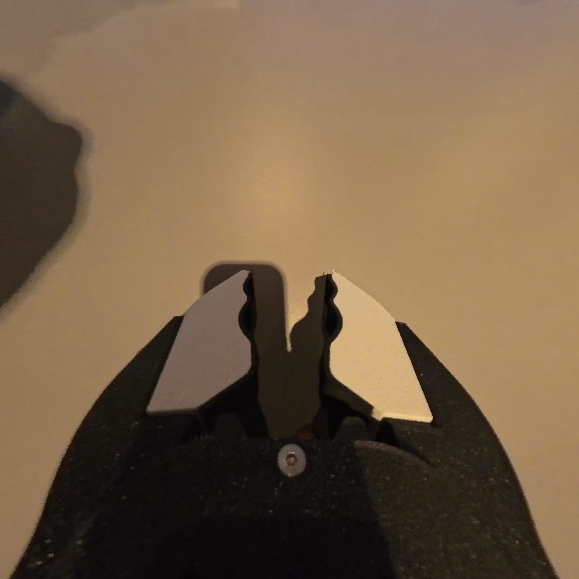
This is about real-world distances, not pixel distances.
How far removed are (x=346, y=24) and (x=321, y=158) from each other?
12.6 centimetres

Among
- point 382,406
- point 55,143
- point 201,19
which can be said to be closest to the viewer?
point 382,406

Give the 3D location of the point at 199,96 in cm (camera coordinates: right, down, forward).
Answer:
(-6.5, -13.8, 17.4)

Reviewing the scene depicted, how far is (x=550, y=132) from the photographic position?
179 mm

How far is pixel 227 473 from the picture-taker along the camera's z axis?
0.156 ft

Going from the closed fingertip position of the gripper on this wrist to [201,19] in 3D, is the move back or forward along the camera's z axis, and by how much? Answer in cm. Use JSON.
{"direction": "forward", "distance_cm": 4.4}

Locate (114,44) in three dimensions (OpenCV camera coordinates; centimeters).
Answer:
(-13.0, -18.1, 18.0)

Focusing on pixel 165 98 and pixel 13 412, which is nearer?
pixel 13 412

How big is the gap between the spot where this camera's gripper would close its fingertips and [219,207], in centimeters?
6.5

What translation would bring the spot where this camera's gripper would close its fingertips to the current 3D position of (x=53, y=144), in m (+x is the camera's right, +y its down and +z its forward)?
(-0.157, -0.088, 0.016)

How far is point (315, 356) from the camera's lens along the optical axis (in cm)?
14.0

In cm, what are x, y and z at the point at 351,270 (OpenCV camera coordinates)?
(3.9, -1.2, 15.2)

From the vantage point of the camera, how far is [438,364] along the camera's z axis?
0.253 ft

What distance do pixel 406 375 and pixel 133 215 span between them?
0.172 m

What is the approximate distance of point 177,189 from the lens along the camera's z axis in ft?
0.519

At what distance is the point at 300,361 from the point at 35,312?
15.4 cm

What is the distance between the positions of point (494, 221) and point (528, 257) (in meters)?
0.031

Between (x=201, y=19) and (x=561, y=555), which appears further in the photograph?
(x=201, y=19)

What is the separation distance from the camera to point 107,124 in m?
0.166

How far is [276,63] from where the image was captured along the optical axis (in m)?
0.183

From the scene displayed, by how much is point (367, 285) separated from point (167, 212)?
13.5 cm

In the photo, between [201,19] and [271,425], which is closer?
[271,425]

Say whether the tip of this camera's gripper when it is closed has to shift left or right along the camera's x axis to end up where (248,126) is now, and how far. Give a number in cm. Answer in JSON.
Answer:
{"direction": "left", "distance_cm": 2.9}

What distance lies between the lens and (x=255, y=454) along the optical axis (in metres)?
0.051

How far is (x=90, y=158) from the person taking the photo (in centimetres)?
16.0

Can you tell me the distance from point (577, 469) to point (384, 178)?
200 mm

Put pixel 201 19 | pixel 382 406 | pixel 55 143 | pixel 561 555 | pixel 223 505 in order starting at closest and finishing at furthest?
pixel 223 505, pixel 382 406, pixel 561 555, pixel 55 143, pixel 201 19
